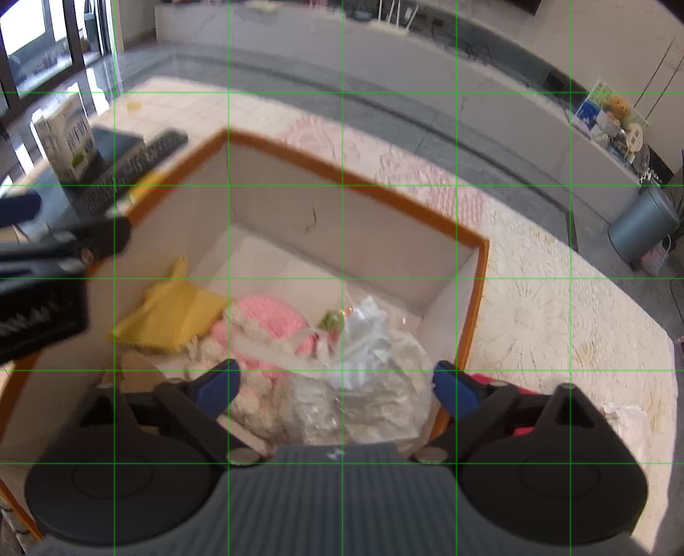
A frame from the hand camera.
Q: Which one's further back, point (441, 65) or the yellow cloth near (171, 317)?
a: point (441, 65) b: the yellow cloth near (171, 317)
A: a
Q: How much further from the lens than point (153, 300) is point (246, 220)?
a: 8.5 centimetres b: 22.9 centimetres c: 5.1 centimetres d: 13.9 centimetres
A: a
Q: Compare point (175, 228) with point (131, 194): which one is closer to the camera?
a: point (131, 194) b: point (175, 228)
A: b
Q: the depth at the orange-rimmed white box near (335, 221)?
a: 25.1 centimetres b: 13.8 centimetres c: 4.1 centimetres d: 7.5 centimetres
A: a
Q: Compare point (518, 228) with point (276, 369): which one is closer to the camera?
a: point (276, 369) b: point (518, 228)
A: a
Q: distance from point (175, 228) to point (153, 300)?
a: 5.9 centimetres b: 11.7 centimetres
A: a
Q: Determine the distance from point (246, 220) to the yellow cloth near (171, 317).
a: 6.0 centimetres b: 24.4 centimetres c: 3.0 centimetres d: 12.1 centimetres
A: d
